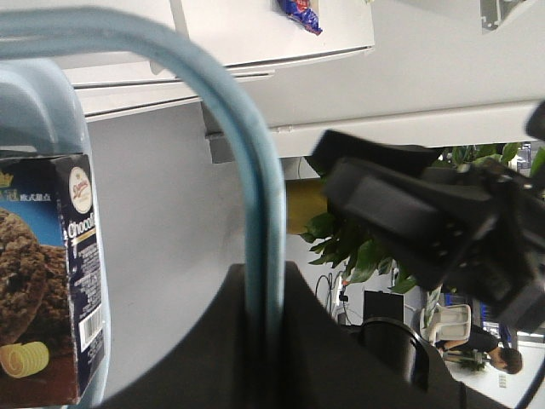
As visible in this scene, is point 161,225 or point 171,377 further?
point 161,225

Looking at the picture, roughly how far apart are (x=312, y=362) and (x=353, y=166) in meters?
0.159

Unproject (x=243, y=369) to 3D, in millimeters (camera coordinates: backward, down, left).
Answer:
(-73, 32, 3)

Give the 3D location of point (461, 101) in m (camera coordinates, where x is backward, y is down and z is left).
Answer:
(-1.203, -0.244, -0.570)

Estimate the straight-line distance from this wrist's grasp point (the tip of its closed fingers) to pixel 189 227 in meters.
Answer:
1.510

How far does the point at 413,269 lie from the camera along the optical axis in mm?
222

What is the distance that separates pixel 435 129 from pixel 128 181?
949 mm

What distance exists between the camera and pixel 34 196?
208 mm

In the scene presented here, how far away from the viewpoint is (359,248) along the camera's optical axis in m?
1.756

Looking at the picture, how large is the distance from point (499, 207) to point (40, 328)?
9.80 inches

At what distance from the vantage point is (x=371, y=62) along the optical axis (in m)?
1.277

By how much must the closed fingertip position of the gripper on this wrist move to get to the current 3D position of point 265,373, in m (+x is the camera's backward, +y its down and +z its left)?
(0.034, 0.009, 0.000)

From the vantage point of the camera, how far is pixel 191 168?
159.9cm

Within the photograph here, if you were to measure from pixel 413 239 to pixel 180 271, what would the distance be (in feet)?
4.628

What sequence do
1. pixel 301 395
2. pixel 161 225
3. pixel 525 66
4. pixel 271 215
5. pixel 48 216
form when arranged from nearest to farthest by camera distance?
pixel 301 395 → pixel 271 215 → pixel 48 216 → pixel 525 66 → pixel 161 225

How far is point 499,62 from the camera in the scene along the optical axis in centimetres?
113.2

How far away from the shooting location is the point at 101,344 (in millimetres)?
239

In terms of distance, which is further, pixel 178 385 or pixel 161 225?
pixel 161 225

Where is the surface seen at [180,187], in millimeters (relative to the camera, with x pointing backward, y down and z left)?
(-1545, 0, 303)

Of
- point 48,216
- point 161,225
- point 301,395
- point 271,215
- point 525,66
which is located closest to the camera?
point 301,395

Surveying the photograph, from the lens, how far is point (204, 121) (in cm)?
168.4

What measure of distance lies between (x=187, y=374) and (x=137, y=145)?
4.422 feet

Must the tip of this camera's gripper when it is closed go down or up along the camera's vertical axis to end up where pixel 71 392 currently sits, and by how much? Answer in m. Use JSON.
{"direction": "down", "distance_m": 0.074}

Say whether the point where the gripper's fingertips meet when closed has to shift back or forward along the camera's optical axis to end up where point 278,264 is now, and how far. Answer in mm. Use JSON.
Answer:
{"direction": "back", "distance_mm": 28}

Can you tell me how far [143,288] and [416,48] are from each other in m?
1.125

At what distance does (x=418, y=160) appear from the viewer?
0.908ft

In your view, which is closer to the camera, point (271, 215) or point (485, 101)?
point (271, 215)
